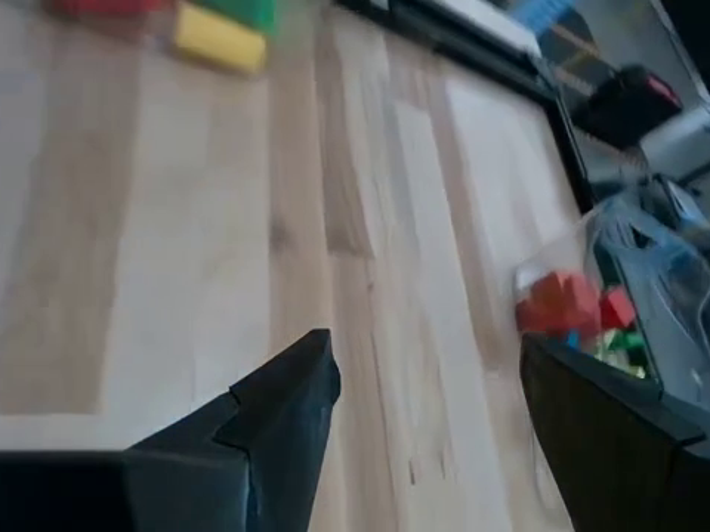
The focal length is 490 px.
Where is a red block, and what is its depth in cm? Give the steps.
Pixel: (619, 315)
Edge pixels: (615, 287), (619, 328)
Apparent size = √((619 − 615)² + (328 − 287)²) = 41 px
Actual size ≈ 3.7 cm
Depth = focal length × actual size / apparent size = 490 × 3.7 / 41 = 44.2 cm
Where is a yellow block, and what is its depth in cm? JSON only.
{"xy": [213, 37], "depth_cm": 33.9}
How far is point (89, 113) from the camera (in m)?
0.288
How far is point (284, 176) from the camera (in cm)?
35.5
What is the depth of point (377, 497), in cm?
28.9
